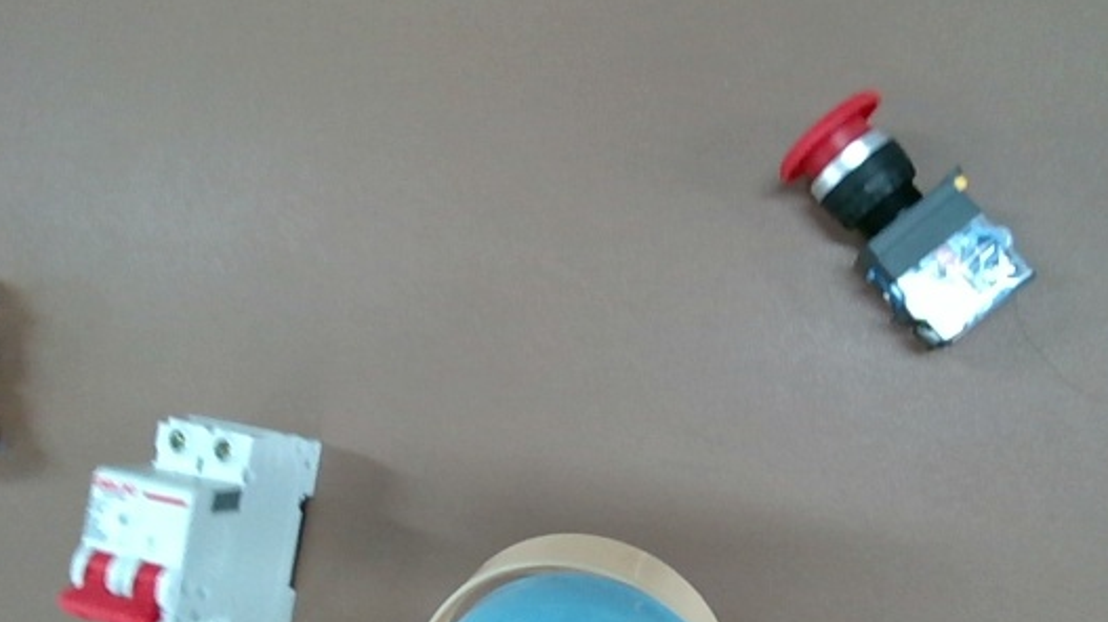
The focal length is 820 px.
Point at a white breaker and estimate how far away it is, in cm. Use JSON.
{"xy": [190, 543], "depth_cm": 24.3}
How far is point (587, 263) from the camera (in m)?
0.289
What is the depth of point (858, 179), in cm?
24.4
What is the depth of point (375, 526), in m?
0.298
